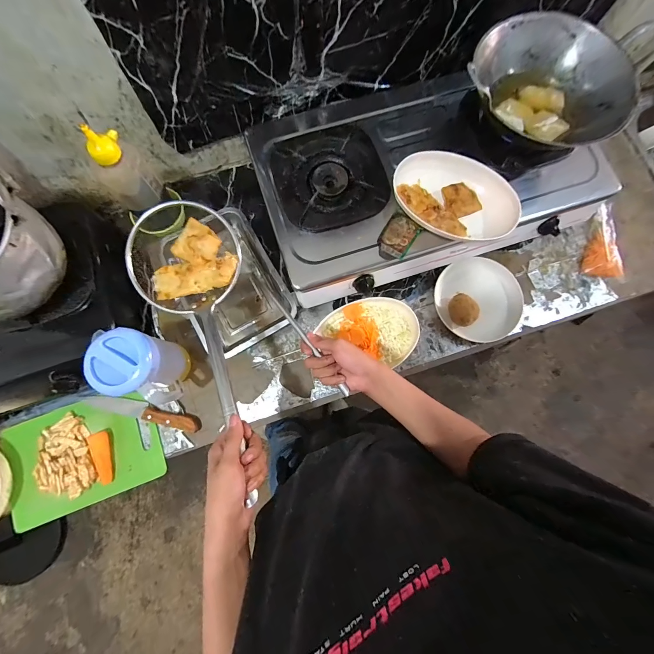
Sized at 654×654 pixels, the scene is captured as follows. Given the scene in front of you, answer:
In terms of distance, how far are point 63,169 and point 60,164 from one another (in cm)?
1.2

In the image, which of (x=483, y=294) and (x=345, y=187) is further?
(x=483, y=294)

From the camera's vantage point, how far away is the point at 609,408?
1476 millimetres

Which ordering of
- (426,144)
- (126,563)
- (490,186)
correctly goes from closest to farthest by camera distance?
(490,186) < (426,144) < (126,563)

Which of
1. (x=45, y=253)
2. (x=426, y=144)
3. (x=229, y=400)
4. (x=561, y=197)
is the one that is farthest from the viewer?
(x=561, y=197)

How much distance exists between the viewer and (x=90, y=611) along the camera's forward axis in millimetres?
1260

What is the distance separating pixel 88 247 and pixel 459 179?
0.732 meters

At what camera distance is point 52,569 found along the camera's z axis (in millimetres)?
1304

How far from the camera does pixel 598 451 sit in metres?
1.420

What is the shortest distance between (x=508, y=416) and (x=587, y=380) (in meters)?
0.451

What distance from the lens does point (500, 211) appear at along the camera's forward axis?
0.551 metres

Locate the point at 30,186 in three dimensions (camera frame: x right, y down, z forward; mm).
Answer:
(-619, -293, 619)

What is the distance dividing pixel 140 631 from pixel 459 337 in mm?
1783

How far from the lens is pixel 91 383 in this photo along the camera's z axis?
1.498 feet

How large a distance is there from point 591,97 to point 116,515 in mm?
2102

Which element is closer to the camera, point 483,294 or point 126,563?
point 483,294

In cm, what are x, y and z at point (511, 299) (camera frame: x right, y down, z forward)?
(41.6, -6.1, 66.7)

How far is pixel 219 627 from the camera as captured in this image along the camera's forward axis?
0.307 meters

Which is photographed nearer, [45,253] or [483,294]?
[45,253]

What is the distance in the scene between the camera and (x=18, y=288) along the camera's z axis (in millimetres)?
449

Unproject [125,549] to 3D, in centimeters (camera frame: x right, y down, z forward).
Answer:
(-88.6, 98.2, 130.4)

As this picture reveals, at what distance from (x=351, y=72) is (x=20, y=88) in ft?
1.867

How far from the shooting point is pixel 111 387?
17.88 inches
